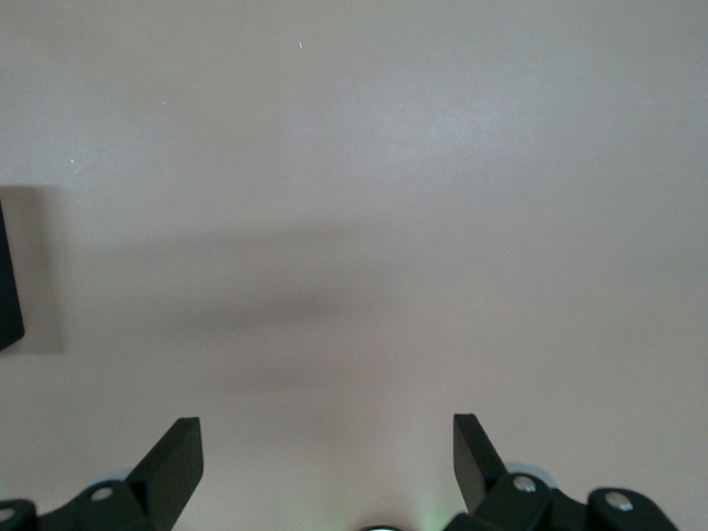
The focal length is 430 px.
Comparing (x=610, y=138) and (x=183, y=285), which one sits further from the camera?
(x=183, y=285)

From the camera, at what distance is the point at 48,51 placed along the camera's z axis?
0.560m

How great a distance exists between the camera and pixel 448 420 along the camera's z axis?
2.127ft

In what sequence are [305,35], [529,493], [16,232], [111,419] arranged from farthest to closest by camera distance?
[111,419] > [16,232] > [305,35] > [529,493]

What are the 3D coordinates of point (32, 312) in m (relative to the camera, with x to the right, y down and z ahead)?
(-0.492, 0.069, 0.643)

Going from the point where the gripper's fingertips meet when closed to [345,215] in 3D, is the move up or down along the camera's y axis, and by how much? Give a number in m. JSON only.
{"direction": "up", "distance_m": 0.131}

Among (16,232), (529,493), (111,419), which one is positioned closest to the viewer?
(529,493)

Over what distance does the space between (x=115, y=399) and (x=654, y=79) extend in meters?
0.886

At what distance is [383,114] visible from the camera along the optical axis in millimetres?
557

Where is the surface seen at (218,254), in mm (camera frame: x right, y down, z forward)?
(-197, -17, 609)

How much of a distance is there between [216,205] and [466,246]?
35.0 centimetres

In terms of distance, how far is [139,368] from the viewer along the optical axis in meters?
0.654

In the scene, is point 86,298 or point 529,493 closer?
point 529,493

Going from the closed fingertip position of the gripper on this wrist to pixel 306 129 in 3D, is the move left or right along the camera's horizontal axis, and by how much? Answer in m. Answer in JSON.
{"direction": "left", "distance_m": 0.055}

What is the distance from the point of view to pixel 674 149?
549mm

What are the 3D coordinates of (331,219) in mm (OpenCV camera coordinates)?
(-35, -66, 590)

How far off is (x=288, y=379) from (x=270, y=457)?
140 mm

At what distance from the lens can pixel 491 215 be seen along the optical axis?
579 mm

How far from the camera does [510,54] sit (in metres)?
0.535

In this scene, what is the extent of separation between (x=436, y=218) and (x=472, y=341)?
0.612 ft

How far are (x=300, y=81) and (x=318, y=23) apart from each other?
0.239ft

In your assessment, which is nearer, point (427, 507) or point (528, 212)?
point (528, 212)

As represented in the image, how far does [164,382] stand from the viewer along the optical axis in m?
0.657

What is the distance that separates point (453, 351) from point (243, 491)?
0.412 meters

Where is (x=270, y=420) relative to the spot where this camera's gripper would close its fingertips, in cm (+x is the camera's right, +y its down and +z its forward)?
(-12.3, 17.9, 49.9)

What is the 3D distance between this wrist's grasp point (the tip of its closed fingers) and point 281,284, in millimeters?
461

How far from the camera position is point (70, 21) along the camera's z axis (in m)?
0.551
